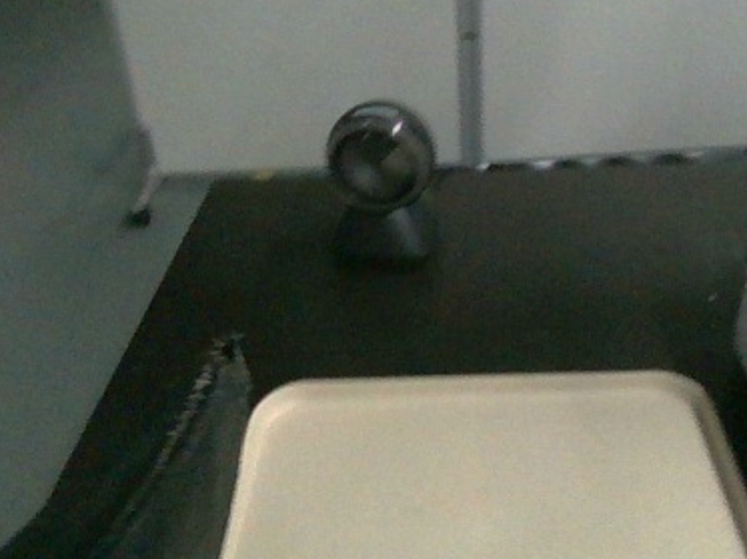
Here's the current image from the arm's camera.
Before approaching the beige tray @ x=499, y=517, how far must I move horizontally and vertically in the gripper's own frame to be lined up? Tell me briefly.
Move 17 millimetres right and 328 millimetres down.

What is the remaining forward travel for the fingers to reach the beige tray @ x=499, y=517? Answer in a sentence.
Measured along the approach axis, the fingertips are short of the beige tray @ x=499, y=517 by 230 millimetres.

